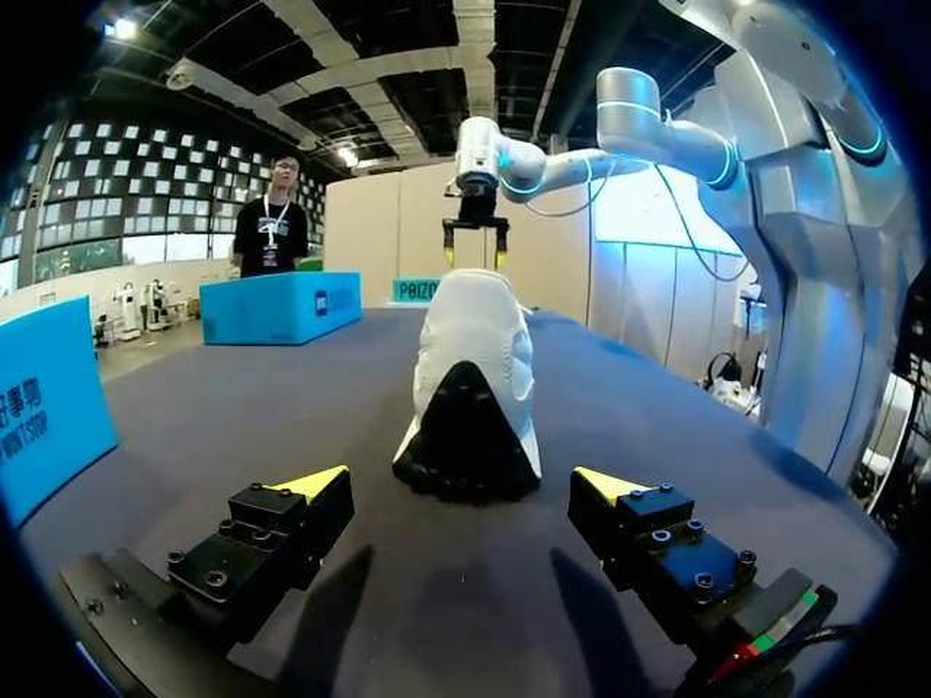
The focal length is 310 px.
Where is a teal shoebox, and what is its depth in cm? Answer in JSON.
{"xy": [298, 306], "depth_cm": 51.8}
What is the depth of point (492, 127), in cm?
54.9
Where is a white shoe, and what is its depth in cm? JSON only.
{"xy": [470, 450], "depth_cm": 16.3}
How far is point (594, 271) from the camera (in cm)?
209.5
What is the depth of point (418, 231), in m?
2.418
